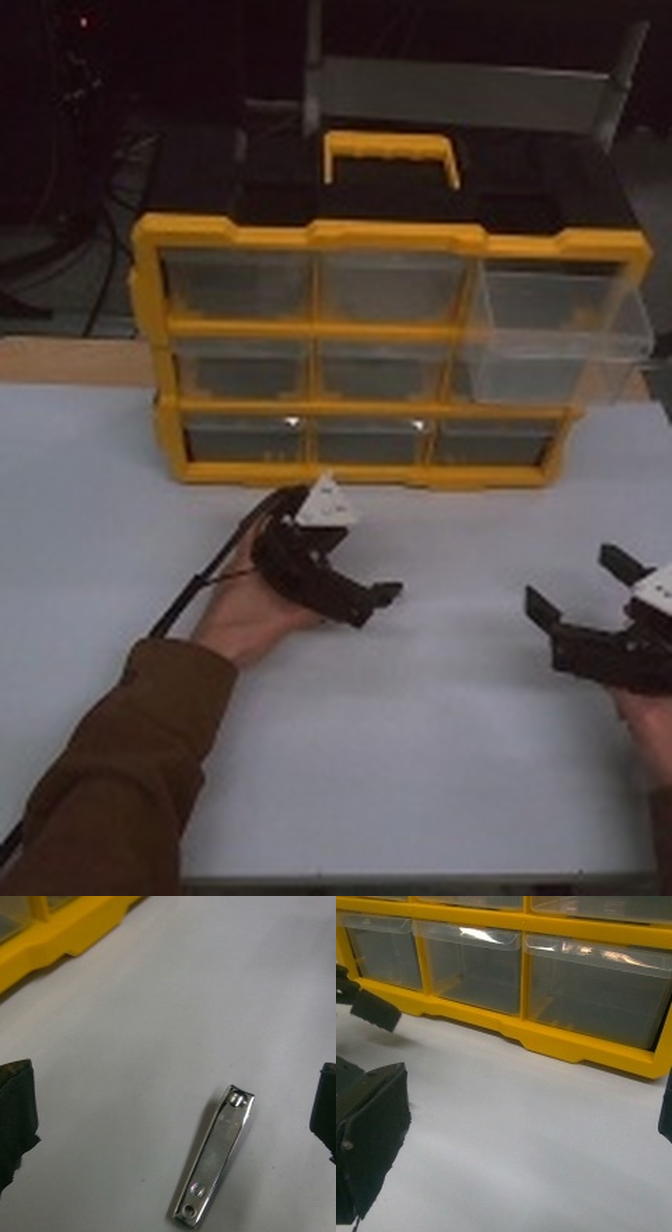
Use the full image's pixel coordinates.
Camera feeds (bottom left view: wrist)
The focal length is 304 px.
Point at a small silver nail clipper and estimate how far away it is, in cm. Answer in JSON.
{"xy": [213, 1159], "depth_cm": 11.1}
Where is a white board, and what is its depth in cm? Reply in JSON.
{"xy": [239, 986], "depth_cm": 18.1}
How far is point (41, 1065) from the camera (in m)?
0.139
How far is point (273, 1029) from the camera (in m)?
0.162
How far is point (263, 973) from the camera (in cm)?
19.0
